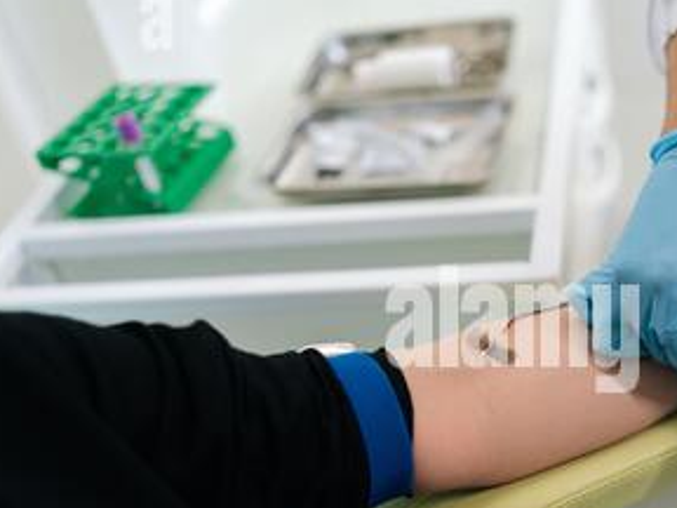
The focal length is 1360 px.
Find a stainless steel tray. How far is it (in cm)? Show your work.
Position in the image: (398, 132)
Edge pixels: (269, 165), (504, 130)
Size in the image = sqrt((504 - 269)^2 + (165 - 130)^2) = 238 px
Physical size ≈ 20.2 cm
Depth = focal length * physical size / size in the image = 1360 * 20.2 / 238 = 115.4 cm
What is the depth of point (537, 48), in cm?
131.5
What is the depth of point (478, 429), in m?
0.785
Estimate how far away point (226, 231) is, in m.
1.071
